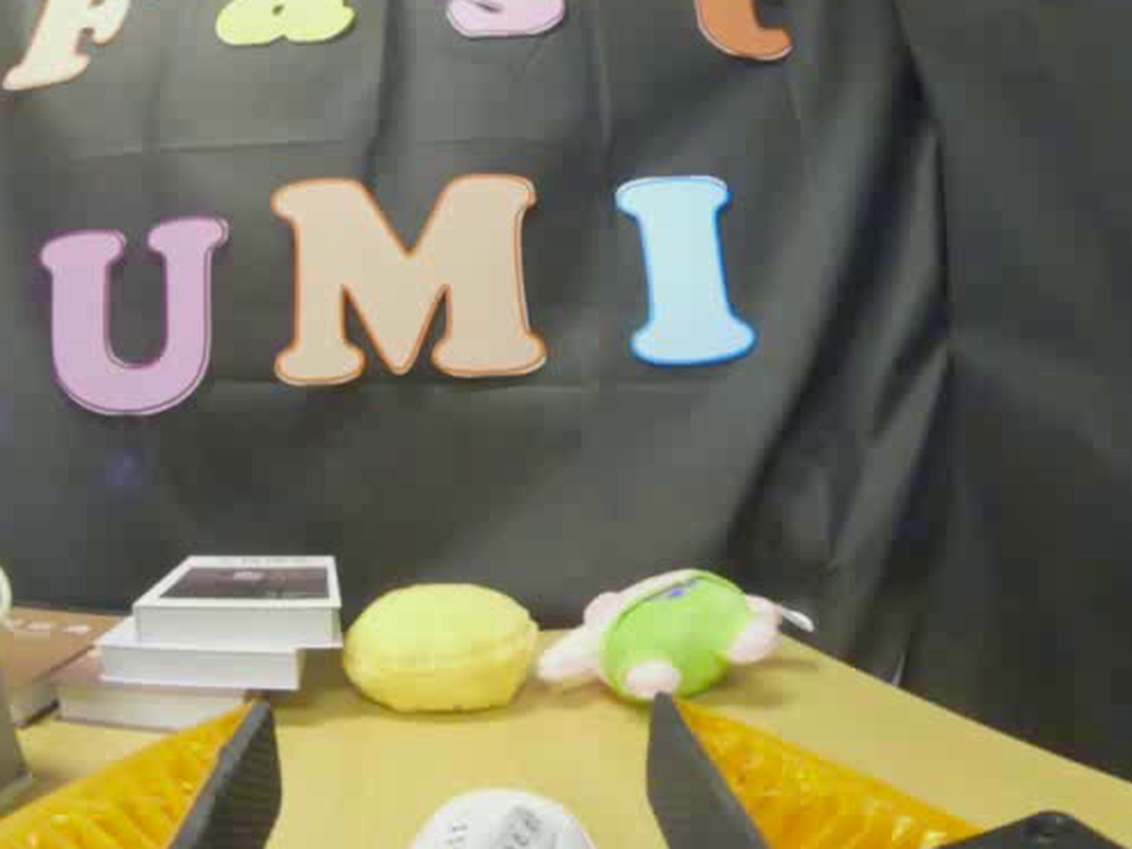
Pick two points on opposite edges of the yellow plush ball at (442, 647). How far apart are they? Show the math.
Real span: about 16.6 cm
Opposite edges: (344, 647), (533, 647)
Span in the image = 533 - 344 = 189 px
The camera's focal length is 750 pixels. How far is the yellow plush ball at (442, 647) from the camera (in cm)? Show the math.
Distance from the camera = focal length * real span / span in the image = 750 * 16.6 / 189 = 65.9 cm
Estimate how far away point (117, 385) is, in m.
1.092
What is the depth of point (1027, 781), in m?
0.353
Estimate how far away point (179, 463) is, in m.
1.095
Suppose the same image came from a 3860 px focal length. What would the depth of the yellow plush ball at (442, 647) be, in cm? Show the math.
Distance from the camera = focal length * real span / span in the image = 3860 * 16.6 / 189 = 339.0 cm
